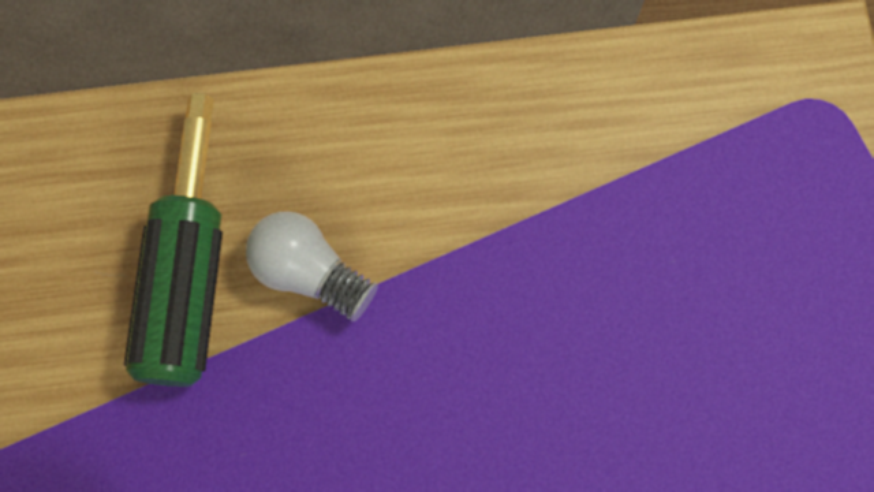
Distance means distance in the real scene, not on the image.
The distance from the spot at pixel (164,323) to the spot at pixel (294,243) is 2.1 inches.
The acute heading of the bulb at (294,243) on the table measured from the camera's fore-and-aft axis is 57 deg.
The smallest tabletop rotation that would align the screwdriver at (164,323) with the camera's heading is 4 deg.
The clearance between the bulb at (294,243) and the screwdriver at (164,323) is 0.4 inches.
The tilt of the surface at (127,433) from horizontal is 0 deg.
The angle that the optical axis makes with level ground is 76 deg.
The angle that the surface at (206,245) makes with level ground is 52 deg.
